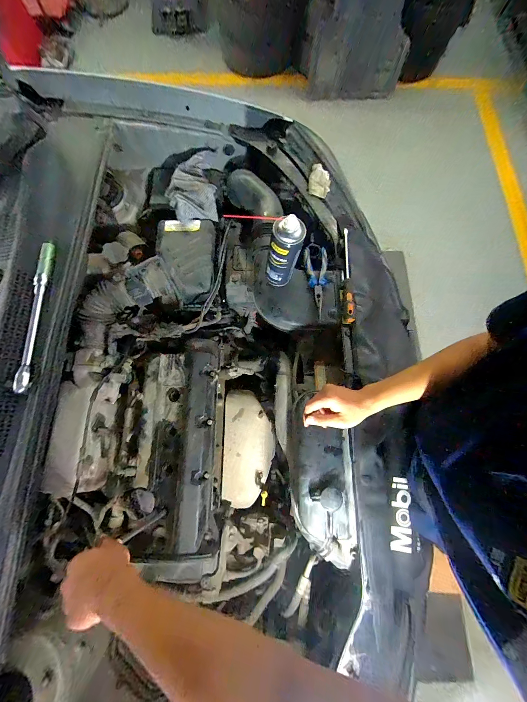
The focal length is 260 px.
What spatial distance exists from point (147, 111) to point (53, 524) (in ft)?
3.562

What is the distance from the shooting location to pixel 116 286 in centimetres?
65.5

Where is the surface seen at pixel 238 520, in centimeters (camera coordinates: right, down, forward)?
(-6.7, 45.1, 68.6)

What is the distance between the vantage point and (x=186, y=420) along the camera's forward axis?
64.2cm

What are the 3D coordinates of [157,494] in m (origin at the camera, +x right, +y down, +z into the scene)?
(-0.254, 0.342, 0.618)

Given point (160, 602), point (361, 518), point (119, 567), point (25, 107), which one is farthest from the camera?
point (25, 107)

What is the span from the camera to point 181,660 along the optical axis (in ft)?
0.923

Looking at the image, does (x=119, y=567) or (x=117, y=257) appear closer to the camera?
(x=119, y=567)

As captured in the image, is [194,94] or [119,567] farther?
[194,94]

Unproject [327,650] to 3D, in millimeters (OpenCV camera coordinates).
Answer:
(126, 591, 509)

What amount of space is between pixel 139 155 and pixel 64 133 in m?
0.175

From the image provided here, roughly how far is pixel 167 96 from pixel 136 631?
104.7cm

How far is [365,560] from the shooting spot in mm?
494

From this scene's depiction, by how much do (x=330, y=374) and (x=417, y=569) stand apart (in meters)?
0.498

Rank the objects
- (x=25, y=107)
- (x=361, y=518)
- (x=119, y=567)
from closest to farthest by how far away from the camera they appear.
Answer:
(x=119, y=567)
(x=361, y=518)
(x=25, y=107)

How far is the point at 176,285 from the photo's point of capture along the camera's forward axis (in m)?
0.684

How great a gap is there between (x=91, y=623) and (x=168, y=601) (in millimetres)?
143

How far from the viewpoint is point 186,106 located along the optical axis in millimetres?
669

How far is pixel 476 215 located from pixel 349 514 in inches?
60.15

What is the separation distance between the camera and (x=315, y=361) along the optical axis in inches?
26.39

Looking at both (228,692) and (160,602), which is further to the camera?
(160,602)

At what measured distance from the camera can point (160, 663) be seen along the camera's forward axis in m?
0.281

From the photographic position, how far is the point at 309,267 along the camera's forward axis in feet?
2.132
